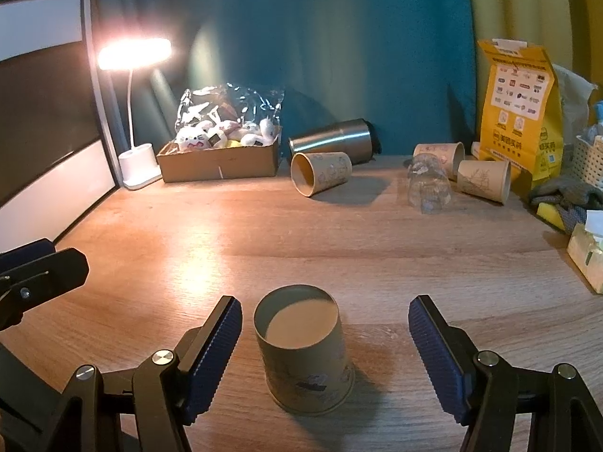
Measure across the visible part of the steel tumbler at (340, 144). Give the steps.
Real span ~ 17.0 cm
Opposite edges: (290, 153), (378, 138)
Span in the image = sqrt((378 - 290)**2 + (153 - 138)**2) = 89 px
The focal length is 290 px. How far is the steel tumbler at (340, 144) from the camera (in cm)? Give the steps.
Distance from the camera = focal length * real span / span in the image = 290 * 17.0 / 89 = 55.4 cm
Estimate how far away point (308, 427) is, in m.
0.17
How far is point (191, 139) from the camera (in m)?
0.50
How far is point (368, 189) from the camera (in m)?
0.48
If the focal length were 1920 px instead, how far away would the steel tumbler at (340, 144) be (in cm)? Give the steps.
Distance from the camera = focal length * real span / span in the image = 1920 * 17.0 / 89 = 366.7 cm
